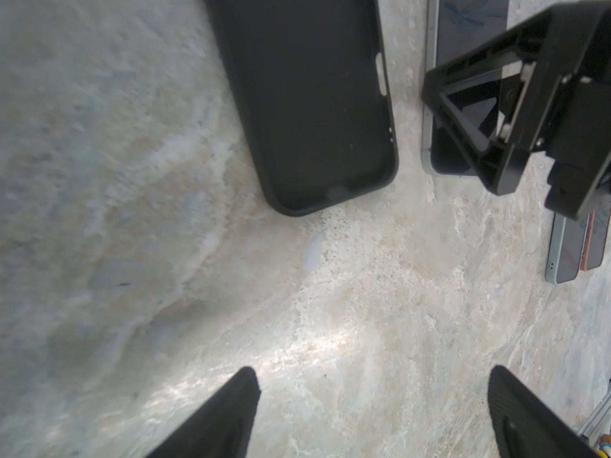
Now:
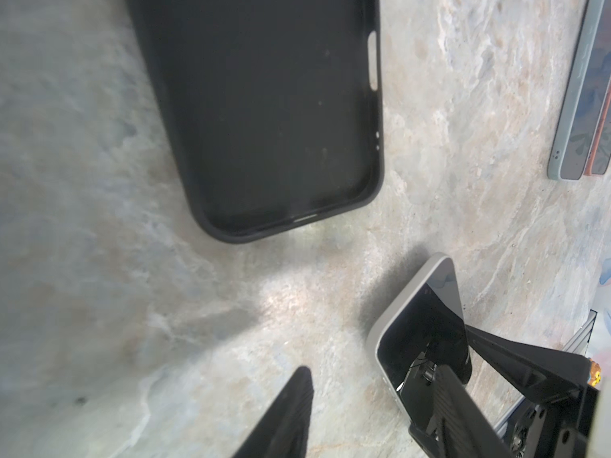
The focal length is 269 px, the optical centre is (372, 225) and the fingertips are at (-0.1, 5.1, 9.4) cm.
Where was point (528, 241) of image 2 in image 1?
[534, 335]
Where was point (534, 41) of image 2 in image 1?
[523, 197]
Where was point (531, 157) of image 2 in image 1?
[530, 272]
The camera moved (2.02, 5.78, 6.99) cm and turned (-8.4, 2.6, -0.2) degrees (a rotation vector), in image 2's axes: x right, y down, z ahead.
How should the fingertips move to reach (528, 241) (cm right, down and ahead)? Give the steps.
Same point in image 1: (534, 335)
Lens distortion: small, but non-square pixels can throw off triangulation
Depth ≈ 26.7 cm
Right of the camera ≈ 15.5 cm
Down from the camera ≈ 1.4 cm
Offset = (right, down, depth) − fingertips = (15.5, 1.4, 26.7) − (-0.1, 5.1, 9.4) = (15.6, -3.7, 17.3) cm
Between the fingers? no
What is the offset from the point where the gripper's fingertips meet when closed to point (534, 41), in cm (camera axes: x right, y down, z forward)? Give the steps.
Same point in image 1: (523, 197)
Lens distortion: small, but non-square pixels can throw off triangulation
Depth ≈ 18.8 cm
Right of the camera ≈ 11.3 cm
Down from the camera ≈ -12.1 cm
Offset = (right, down, depth) − fingertips = (11.3, -12.1, 18.8) − (-0.1, 5.1, 9.4) = (11.4, -17.2, 9.4) cm
Between the fingers? no
